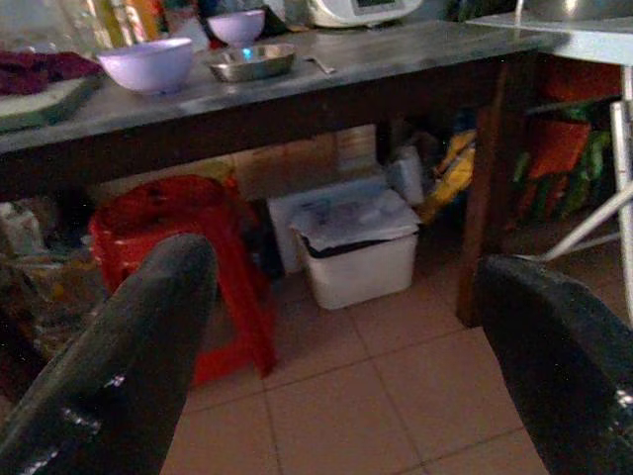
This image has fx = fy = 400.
> Find the depth of the spot at pixel (532, 375). Tell me briefly.
Somewhere near 0.079 m.
> From the spot at pixel (532, 375), how far is the spot at pixel (88, 136)? Answer in a sentence.
My estimate is 0.634 m.
> Of the spot at pixel (462, 163) and the spot at pixel (88, 136), which one is farther from the camera? Tell me briefly.
the spot at pixel (462, 163)
> Is the spot at pixel (241, 306) more than 1.2 m from where the picture was taken?
no
> Now find how far the spot at pixel (241, 306) is from the spot at pixel (74, 283). Tell me briefly.
Somewhere around 0.453 m.
> Quick one: depth of the spot at pixel (74, 283)? Answer in a sentence.
I'd estimate 1.017 m.
> From this vantage point, how far off is the spot at pixel (298, 385)? Tell me briefly.
1.003 m.
> In this picture, how far from the camera is the spot at pixel (54, 311)? Tell me briefly.
Somewhere near 1.052 m.
